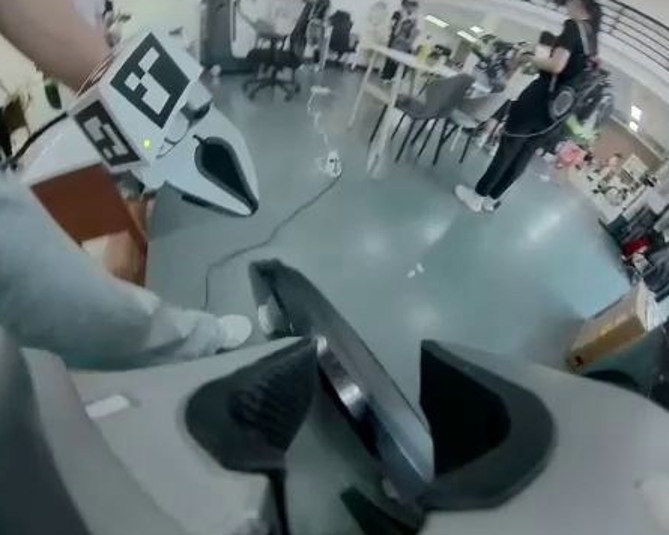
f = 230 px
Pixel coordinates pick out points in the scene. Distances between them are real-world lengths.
The Euclidean distance from the point at (541, 139) to the point at (390, 155) measures 1.11 meters.
Comparing how far the point at (477, 175) and the point at (561, 125) are from the camera, the farther is the point at (477, 175).
Taking depth into account, the point at (561, 125) and the point at (427, 274) are 1.19 meters apart.
